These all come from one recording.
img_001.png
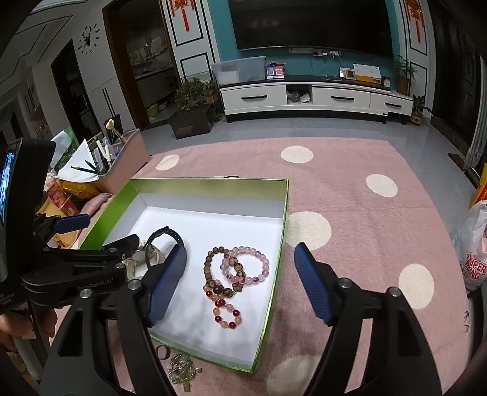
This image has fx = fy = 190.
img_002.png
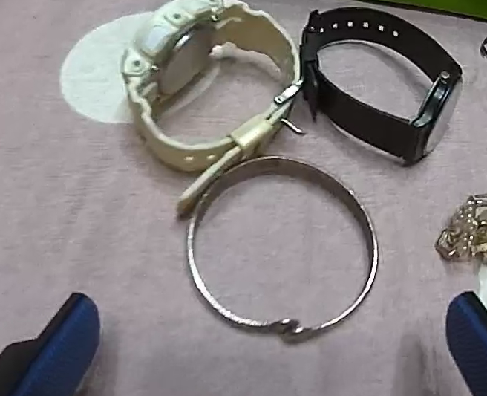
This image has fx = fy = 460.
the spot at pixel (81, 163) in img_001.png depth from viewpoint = 0.389 metres
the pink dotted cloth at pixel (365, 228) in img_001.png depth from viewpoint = 0.227 metres
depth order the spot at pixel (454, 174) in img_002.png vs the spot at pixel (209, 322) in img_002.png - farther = the spot at pixel (454, 174) in img_002.png
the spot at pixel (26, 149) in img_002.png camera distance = 0.165 metres
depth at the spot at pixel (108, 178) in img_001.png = 0.373 metres
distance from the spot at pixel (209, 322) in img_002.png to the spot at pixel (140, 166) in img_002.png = 0.062 metres
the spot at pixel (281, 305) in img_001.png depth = 0.182 metres
